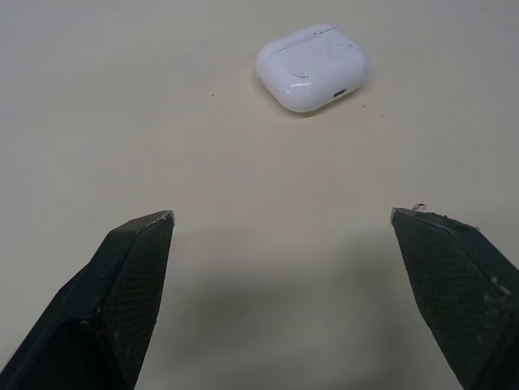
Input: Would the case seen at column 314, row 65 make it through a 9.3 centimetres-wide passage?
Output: yes
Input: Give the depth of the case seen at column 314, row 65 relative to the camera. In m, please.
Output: 0.151 metres
